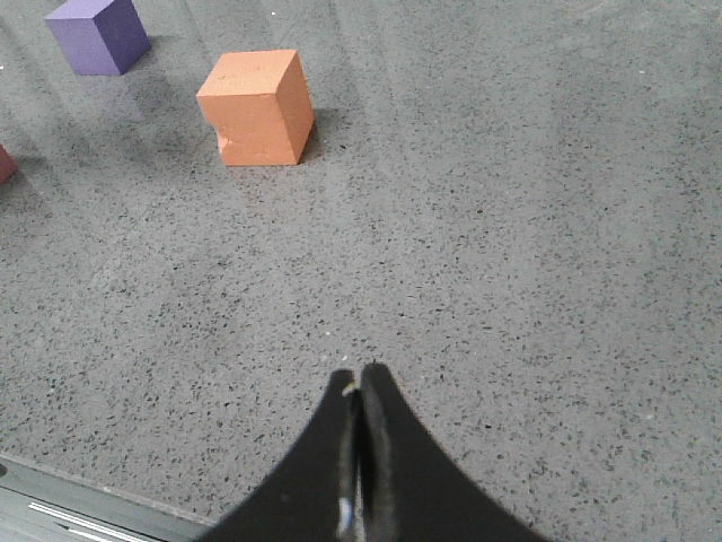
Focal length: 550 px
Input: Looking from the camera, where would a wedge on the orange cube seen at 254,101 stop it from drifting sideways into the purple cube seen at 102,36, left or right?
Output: left
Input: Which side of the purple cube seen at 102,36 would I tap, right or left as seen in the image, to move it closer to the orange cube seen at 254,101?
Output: left
